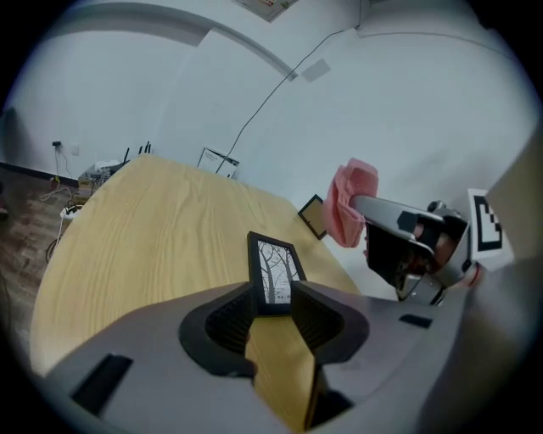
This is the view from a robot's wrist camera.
Prompt: Is distance camera to pixel (351,150) smaller than 0.3m? (yes/no)
Response: No.

Prompt: What's the range from the camera to pixel (316,159) in m? Digits only.
Response: 0.531

Prompt: Hey, which is nearer the camera, pixel (283,104) or pixel (158,186)?
Response: pixel (158,186)

